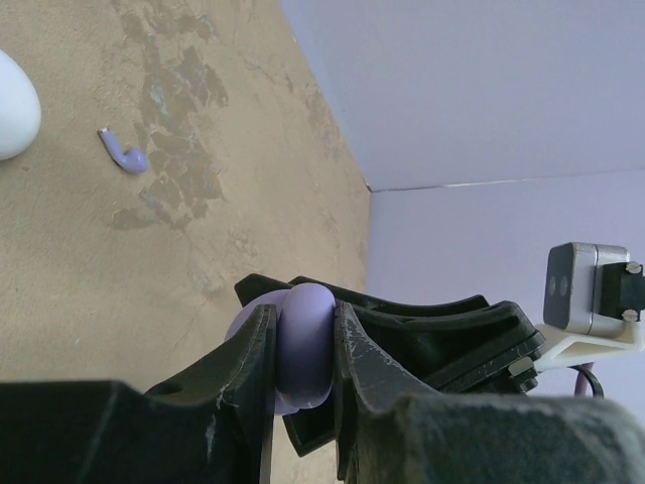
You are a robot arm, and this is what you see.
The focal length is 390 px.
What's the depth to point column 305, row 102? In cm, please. 52.6
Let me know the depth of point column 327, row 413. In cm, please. 15.8
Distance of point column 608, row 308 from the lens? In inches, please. 6.5
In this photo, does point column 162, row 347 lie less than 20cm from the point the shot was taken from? no
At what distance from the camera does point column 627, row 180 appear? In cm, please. 73.9
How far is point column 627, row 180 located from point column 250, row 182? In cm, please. 74.2
